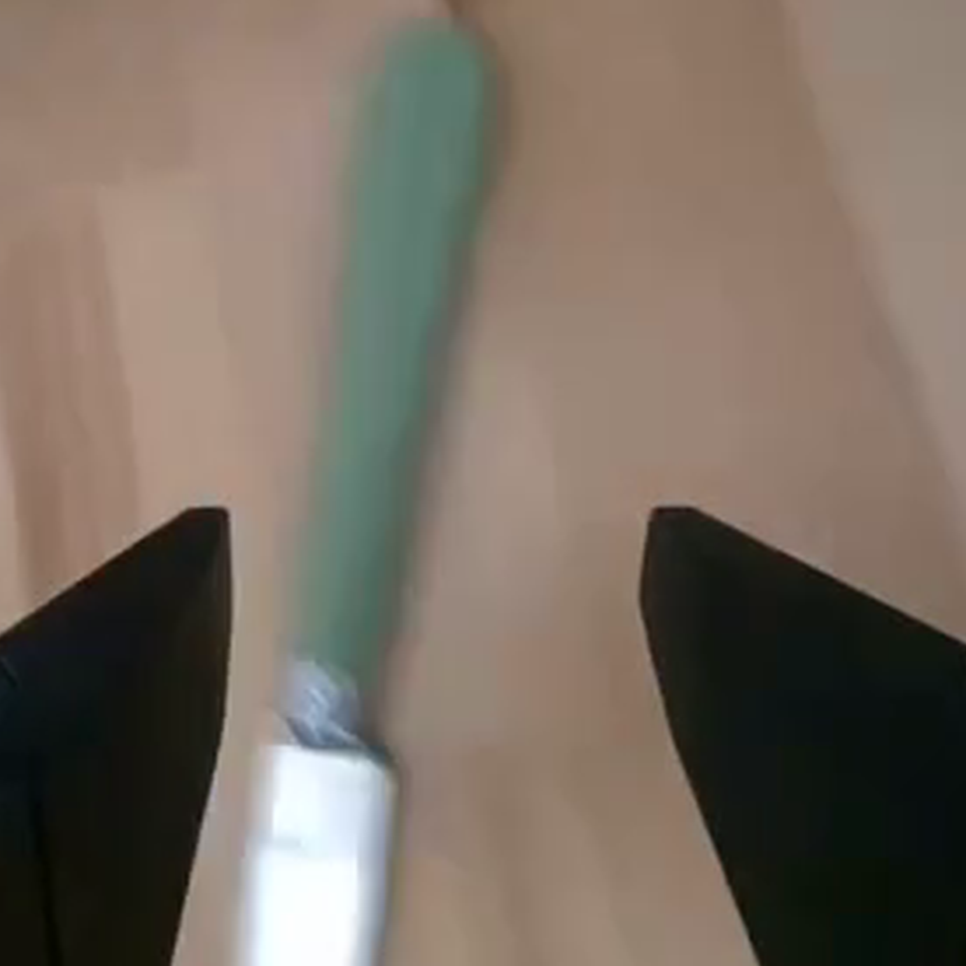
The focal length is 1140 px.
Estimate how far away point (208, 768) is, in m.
0.095
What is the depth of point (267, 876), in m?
0.169
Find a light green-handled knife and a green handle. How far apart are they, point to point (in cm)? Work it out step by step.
Light green-handled knife: at (316, 887), depth: about 16.5 cm
Green handle: at (425, 124), depth: about 17.3 cm
Gap in the image plane: about 11.4 cm
Depth gap = 17.3 - 16.5 = 0.8 cm
Total distance = sqrt(gap in the image plane^2 + depth gap^2) = sqrt(11.4^2 + 0.8^2) = 11.4 cm
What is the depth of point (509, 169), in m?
0.169
